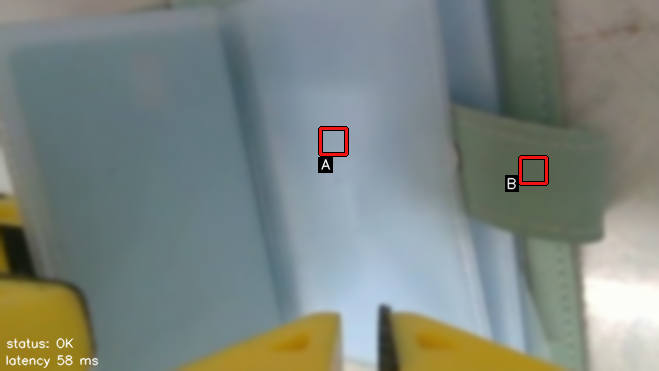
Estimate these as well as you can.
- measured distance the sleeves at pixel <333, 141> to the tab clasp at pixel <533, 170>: 2 inches
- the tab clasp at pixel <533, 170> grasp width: 1 inch
